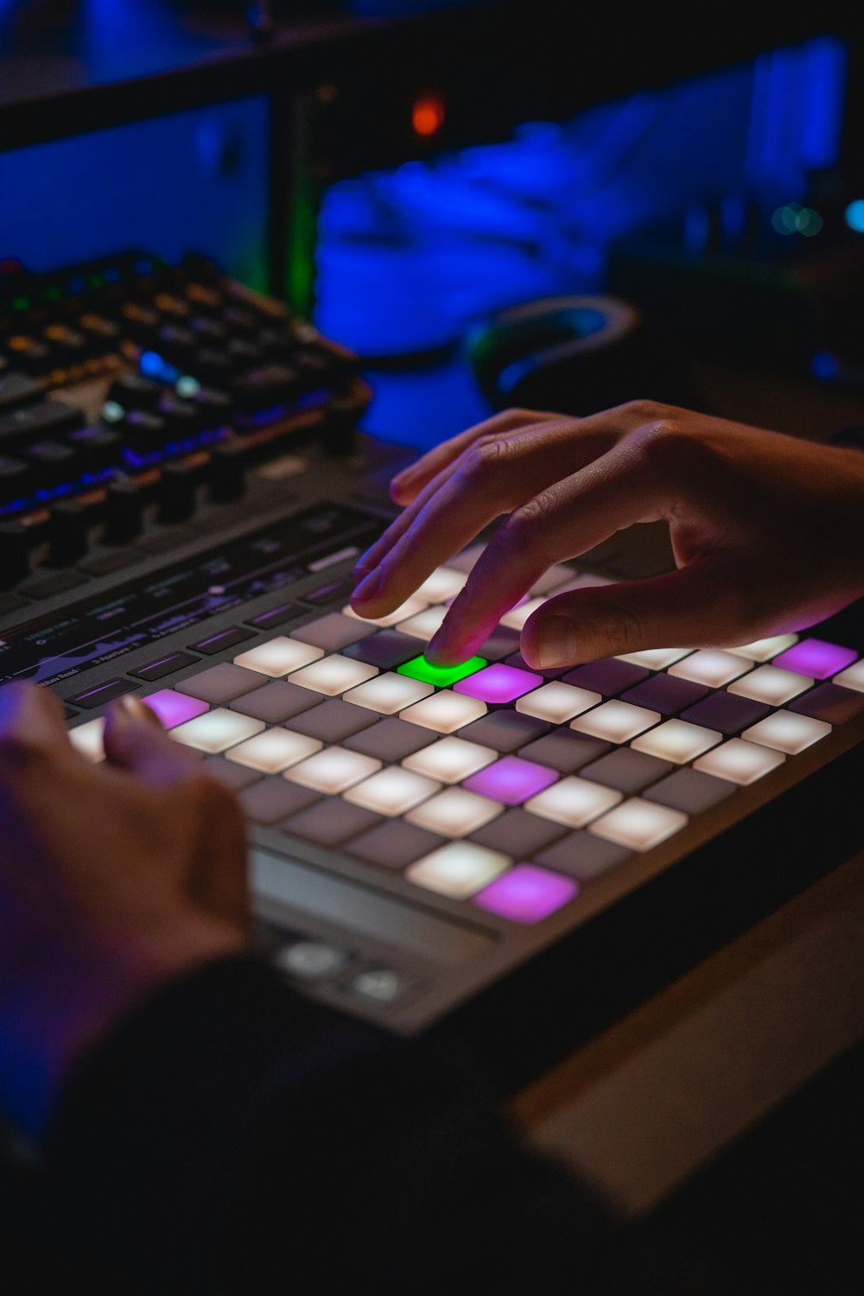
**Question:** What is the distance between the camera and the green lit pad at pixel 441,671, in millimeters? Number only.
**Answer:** 699

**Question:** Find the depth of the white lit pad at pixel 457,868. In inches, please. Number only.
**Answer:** 23.8

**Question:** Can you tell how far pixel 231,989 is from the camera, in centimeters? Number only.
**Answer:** 53.6

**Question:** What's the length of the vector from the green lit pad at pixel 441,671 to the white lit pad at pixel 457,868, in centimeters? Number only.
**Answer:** 10.7

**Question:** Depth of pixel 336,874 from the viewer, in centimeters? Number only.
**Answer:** 60.1

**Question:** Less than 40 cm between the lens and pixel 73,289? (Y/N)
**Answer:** N

